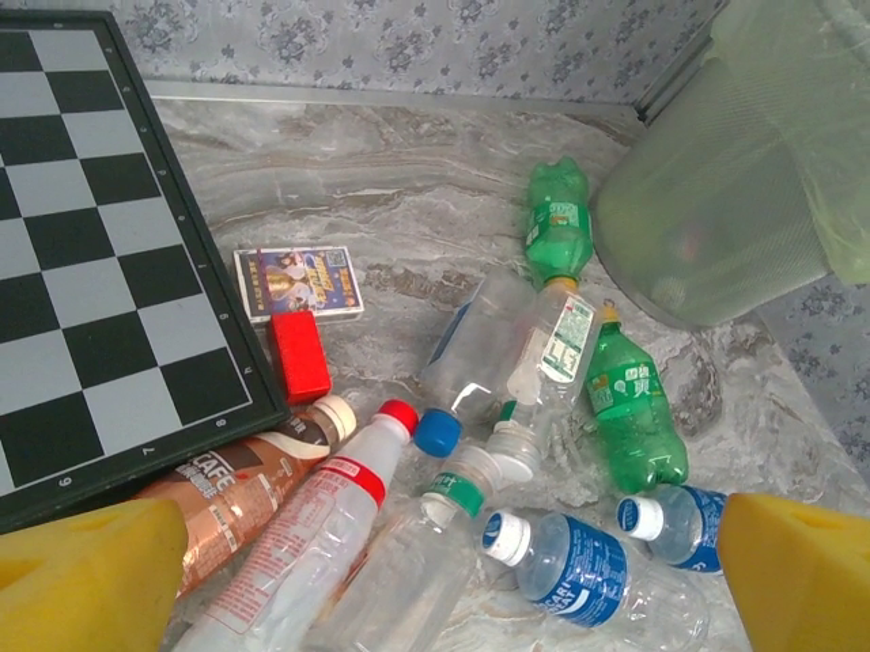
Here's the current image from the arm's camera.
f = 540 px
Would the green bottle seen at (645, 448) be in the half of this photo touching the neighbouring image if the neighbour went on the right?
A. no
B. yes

B

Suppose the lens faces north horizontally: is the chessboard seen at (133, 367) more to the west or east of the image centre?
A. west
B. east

A

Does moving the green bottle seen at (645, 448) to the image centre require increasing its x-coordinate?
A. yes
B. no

B

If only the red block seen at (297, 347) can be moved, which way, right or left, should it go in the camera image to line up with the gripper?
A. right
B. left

A

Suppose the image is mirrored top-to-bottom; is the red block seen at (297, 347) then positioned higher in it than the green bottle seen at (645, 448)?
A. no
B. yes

A

